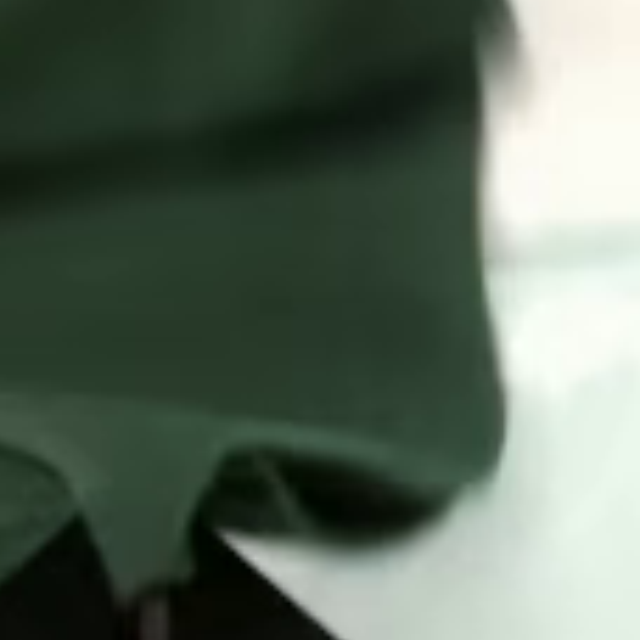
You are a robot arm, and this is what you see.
Give me the direct distance from pixel [536, 637] to pixel [625, 238]. Measure in cm. Just the number.
Answer:
7.9
What is the range offset of pixel [334, 609] behind pixel [625, 238], in cm? Just the number.
Answer:
5.4
the camera and pixel [536, 637] less than 40cm apart? Write 1 for yes and 0 for no.
Answer:
1
Pixel [530, 429] from pixel [334, 609], distance, in cm? Just the number.
Answer:
6.2
distance camera pixel [524, 395]
Measure in cm. Just the number.
Answer:
23.1
Please give distance of pixel [569, 345] from pixel [524, 395]. Measure in cm. Just the number.
Answer:
1.3
